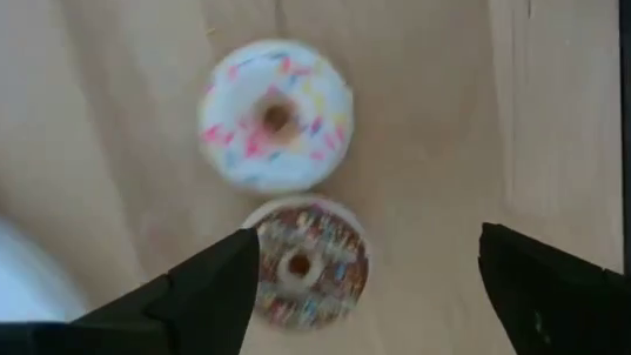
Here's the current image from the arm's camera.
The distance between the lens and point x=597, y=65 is 0.125m.
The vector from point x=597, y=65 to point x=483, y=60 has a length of 0.040m.
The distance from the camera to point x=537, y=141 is 0.132m.
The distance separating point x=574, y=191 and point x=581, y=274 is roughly 0.081m.
